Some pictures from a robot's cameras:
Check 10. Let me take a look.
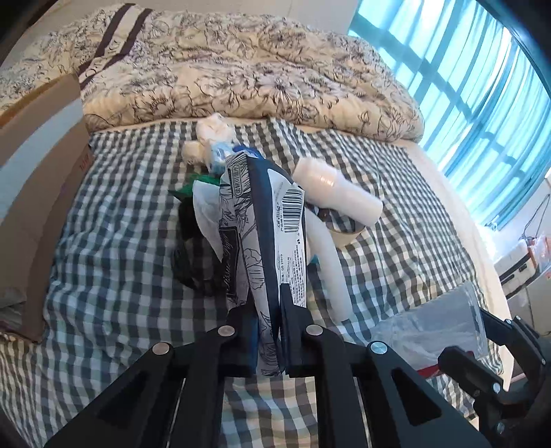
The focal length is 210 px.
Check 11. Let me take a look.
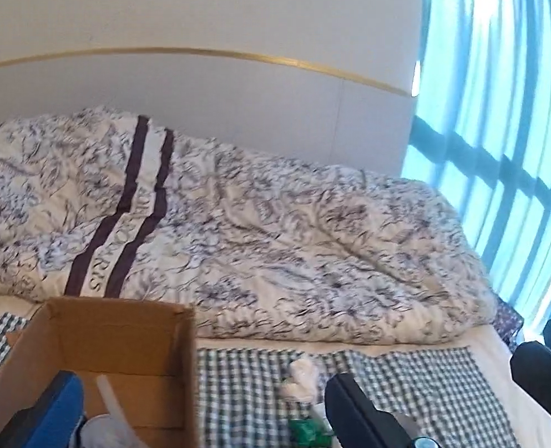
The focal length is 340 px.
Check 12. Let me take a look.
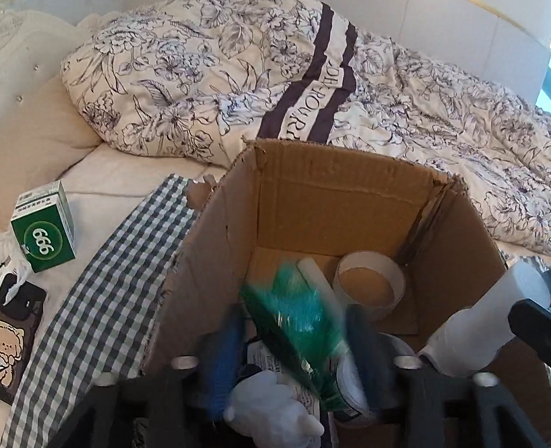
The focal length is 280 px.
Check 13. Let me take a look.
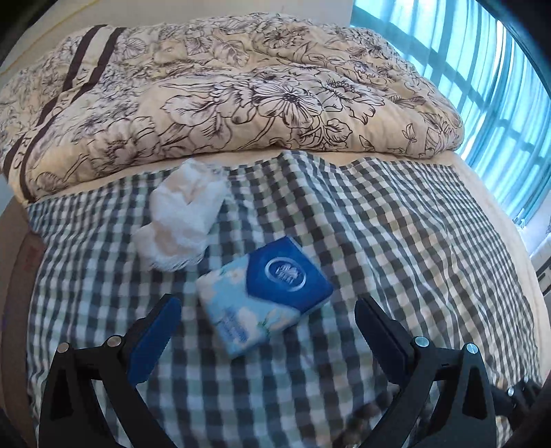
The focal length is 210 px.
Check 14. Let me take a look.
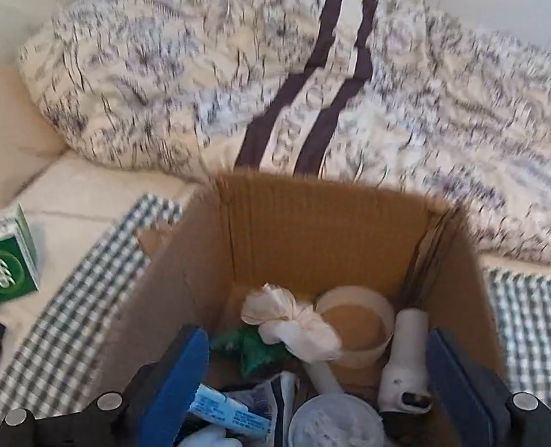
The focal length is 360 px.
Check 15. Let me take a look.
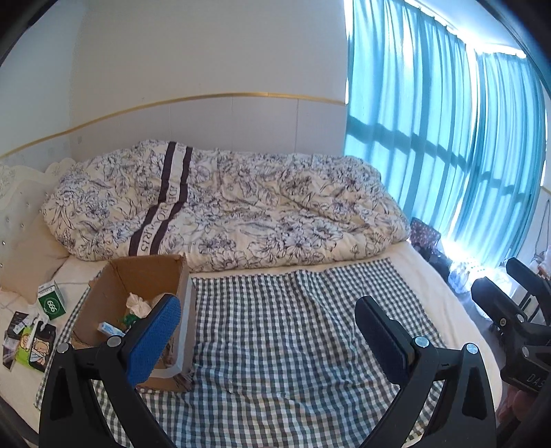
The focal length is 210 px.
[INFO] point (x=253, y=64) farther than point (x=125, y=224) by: 27.1 cm.
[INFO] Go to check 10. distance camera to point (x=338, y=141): 33.1 cm.
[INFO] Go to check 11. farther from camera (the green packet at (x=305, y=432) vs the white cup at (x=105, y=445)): The green packet.
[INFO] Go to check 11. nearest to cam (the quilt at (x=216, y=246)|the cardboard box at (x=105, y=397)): The cardboard box.
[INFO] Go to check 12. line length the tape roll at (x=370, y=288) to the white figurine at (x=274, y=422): 20.0 cm.
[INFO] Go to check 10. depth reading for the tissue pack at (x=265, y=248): 9.9 cm.
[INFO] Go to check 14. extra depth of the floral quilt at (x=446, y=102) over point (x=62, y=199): 8.4 cm.
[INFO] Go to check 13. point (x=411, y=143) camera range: 24.0 cm.
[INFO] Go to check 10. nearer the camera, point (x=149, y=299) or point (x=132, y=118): Point (x=149, y=299).
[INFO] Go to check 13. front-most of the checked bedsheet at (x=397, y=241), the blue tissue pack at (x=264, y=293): The blue tissue pack.
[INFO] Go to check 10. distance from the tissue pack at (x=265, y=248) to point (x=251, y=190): 2.9 cm.
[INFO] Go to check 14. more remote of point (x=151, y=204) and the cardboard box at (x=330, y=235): Point (x=151, y=204).
